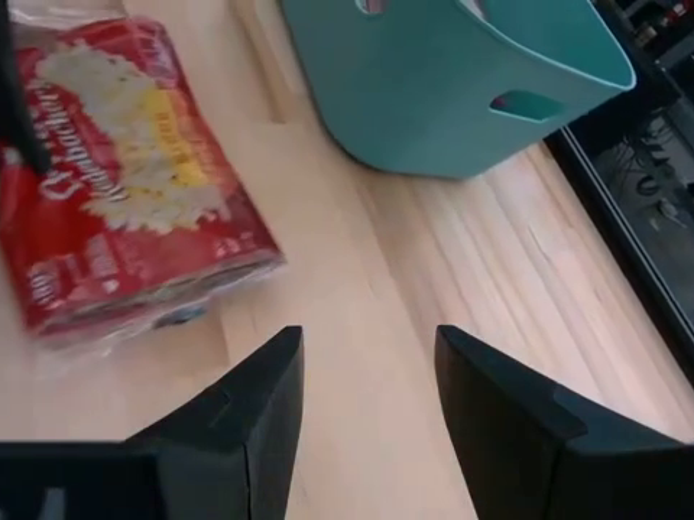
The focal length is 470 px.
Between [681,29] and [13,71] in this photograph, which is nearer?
[13,71]

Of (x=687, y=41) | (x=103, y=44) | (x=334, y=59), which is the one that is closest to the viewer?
(x=103, y=44)

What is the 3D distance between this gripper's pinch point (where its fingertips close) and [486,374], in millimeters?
35

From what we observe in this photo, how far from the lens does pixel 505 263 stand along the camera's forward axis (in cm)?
34.4

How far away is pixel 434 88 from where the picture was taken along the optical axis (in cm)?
24.5

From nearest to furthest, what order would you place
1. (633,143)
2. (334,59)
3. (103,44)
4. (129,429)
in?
1. (129,429)
2. (103,44)
3. (334,59)
4. (633,143)

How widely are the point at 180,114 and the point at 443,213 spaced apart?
0.191 metres

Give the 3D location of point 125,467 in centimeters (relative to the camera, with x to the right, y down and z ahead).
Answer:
(-1.6, 1.5, 3.3)

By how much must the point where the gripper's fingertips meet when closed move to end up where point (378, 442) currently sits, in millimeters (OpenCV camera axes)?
(8, 67, 110)

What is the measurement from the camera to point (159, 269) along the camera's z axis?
0.182 metres

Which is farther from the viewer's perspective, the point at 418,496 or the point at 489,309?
the point at 489,309

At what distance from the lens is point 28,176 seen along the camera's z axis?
17.7 centimetres

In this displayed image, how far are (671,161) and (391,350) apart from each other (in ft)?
9.210

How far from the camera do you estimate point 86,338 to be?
172mm

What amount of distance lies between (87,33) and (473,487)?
245mm

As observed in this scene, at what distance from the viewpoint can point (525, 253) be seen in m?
0.367

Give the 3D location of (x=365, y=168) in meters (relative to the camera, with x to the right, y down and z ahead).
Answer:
(0.012, -0.061, 0.310)

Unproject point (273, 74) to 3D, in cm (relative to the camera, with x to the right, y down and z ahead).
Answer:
(-4.8, -12.3, 30.6)

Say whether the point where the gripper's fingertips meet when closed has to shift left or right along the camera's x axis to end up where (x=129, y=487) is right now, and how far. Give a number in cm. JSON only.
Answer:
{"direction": "left", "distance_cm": 2.3}

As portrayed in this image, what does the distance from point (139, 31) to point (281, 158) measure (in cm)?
9.6

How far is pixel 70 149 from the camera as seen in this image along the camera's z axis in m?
0.188

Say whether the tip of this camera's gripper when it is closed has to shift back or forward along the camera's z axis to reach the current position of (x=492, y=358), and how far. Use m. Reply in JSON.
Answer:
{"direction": "back", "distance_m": 0.023}

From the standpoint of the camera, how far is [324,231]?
10.43 inches

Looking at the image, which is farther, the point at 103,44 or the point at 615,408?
the point at 615,408

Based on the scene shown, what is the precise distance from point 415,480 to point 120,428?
0.135m

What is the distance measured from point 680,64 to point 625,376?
2.579 metres

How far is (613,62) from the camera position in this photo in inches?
12.34
